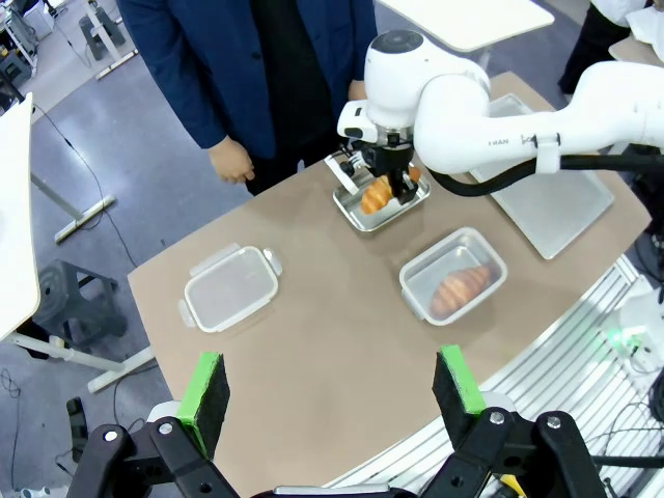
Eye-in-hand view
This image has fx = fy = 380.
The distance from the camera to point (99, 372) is 160.1 cm.
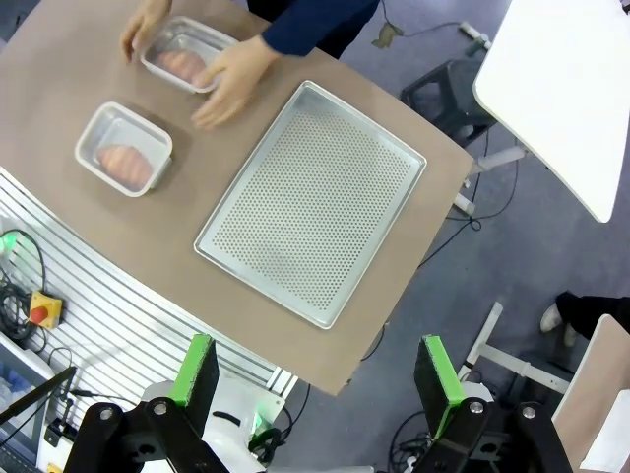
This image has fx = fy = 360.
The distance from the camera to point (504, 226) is 173.0 cm.
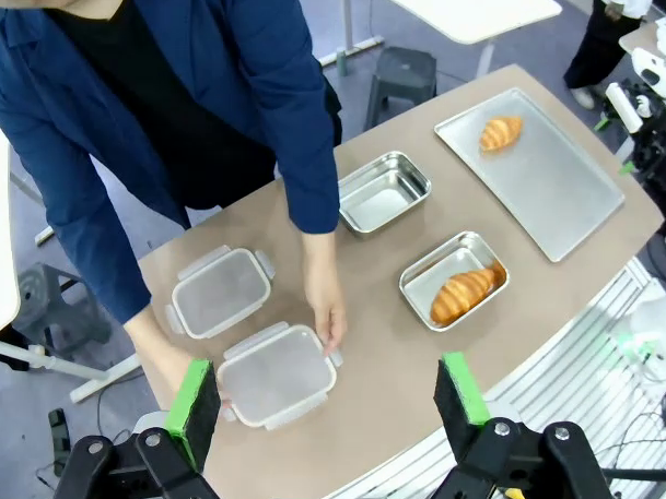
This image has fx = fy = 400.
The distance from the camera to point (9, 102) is 36.1 cm.
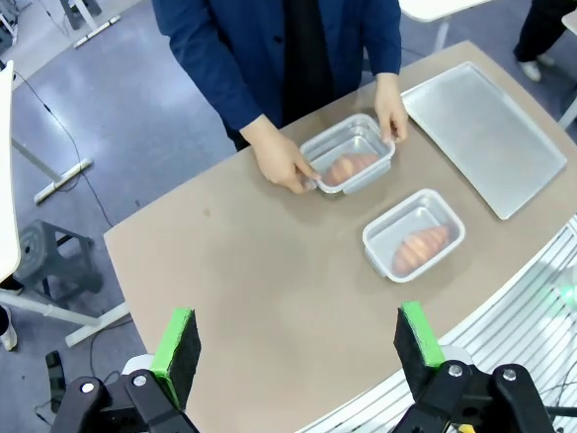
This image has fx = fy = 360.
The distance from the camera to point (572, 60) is 201.2 cm.
